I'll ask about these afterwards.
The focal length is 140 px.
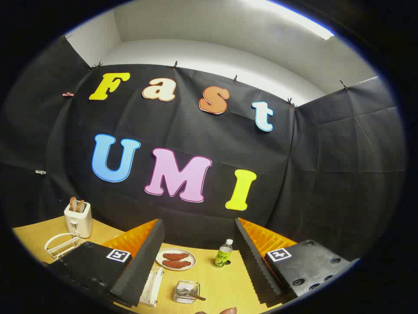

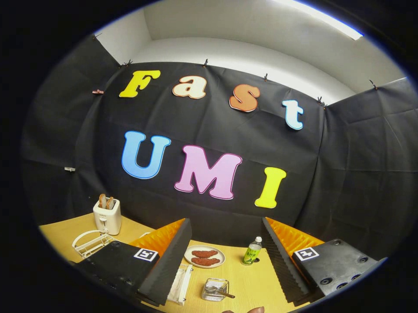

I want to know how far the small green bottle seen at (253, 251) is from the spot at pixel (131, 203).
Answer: 79 cm
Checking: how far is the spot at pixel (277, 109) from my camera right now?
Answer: 88 cm
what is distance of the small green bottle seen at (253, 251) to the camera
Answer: 46 cm
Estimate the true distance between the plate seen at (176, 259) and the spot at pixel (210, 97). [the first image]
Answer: 113 cm
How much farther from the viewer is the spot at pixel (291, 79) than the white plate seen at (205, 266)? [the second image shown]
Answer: 53 cm
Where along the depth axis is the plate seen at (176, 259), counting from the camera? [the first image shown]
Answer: 50 cm
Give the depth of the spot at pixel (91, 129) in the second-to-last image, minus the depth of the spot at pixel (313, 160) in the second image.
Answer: -13 cm
